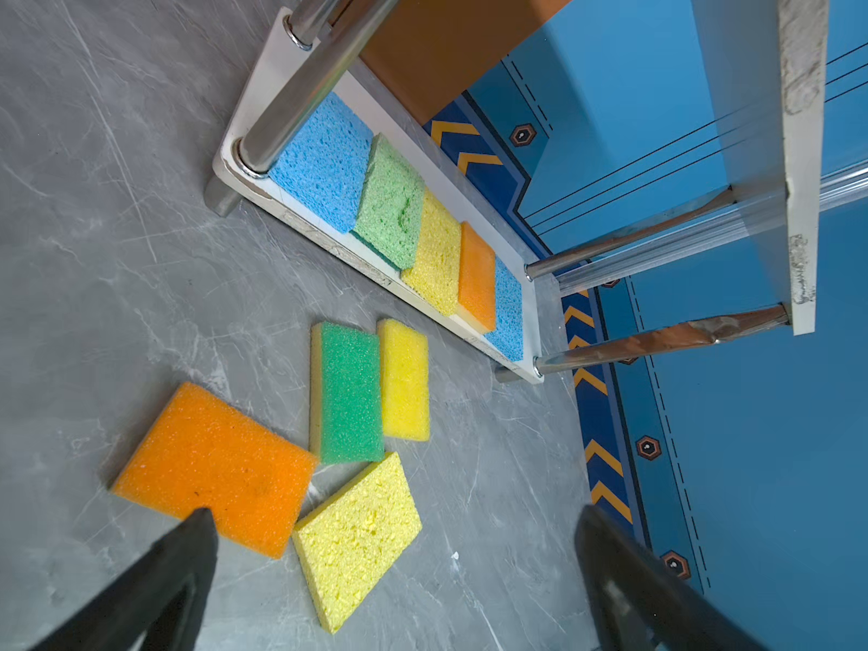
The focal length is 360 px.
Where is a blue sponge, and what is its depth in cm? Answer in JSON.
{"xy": [506, 337], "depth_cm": 46.4}
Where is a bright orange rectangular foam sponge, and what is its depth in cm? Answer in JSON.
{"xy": [210, 459], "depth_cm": 23.7}
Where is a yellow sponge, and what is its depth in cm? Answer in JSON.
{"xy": [355, 534], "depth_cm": 30.7}
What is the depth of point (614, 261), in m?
0.925
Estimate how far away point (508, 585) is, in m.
0.467
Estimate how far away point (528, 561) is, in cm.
51.3
